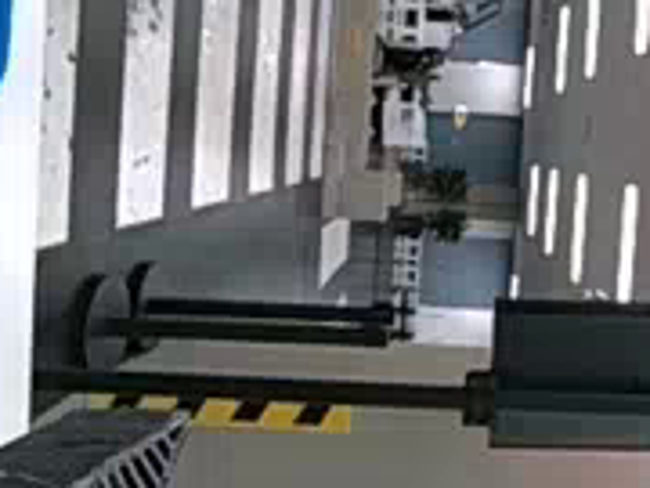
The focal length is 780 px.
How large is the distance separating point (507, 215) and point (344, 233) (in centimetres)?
412.0

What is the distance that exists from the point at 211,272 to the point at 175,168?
682 millimetres

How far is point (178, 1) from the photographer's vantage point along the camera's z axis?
9.334 ft

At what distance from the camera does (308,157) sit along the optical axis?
215.79 inches

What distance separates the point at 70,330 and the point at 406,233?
8946mm

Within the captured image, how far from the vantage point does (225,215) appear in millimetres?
3654

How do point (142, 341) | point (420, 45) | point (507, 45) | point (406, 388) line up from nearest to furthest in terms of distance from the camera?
point (406, 388) < point (142, 341) < point (420, 45) < point (507, 45)

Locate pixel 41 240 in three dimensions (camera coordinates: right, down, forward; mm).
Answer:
(-691, -17, 2133)

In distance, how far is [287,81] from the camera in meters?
4.652

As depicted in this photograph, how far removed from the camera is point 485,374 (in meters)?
1.660

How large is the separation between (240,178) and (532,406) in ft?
8.312

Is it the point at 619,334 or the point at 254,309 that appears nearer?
the point at 619,334

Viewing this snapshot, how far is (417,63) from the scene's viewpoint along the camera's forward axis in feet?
28.286

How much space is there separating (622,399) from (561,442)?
18.5 centimetres

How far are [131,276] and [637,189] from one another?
439.6 cm

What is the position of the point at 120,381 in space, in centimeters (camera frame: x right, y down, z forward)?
(-39.7, 27.1, 171.7)

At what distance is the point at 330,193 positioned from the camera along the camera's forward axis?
21.117 ft

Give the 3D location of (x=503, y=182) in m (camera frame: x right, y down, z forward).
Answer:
(2.503, -0.856, 10.746)

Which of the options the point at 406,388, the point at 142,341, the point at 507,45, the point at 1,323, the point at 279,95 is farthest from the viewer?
the point at 507,45

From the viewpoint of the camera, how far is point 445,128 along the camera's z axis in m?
10.775

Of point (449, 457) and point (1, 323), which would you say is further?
point (449, 457)

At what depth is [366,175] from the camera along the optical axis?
6.659 meters
